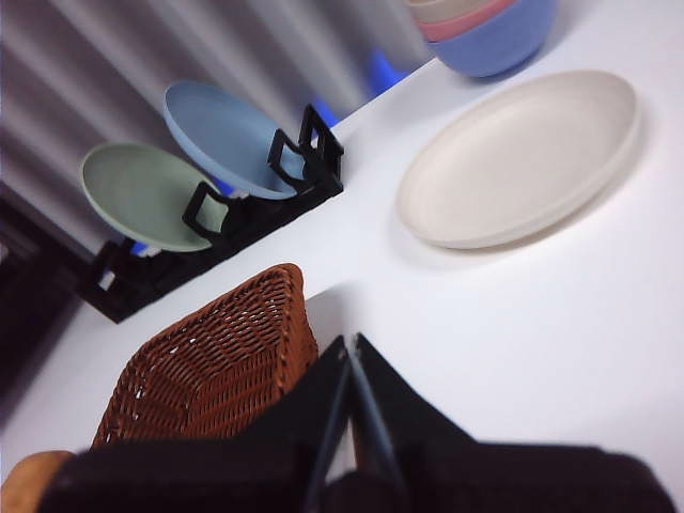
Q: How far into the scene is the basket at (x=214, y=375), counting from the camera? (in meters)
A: Roughly 0.441 m.
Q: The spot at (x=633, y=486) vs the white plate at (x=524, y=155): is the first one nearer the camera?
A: yes
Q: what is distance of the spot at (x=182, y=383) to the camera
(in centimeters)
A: It's about 43.7 cm away.
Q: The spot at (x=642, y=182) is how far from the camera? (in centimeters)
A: The depth is 32.3 cm.
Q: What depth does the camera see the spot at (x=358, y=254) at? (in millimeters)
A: It's roughly 465 mm from the lens.
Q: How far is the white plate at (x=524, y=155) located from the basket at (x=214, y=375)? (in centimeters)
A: Around 33.6 cm.
